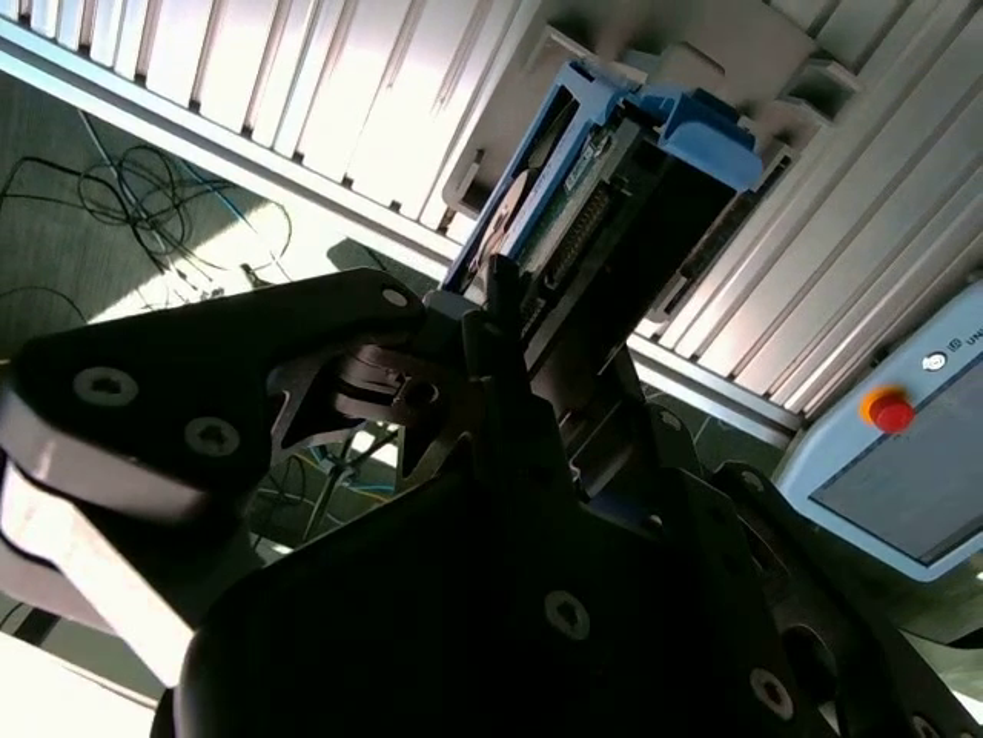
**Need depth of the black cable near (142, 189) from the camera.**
131.0 cm

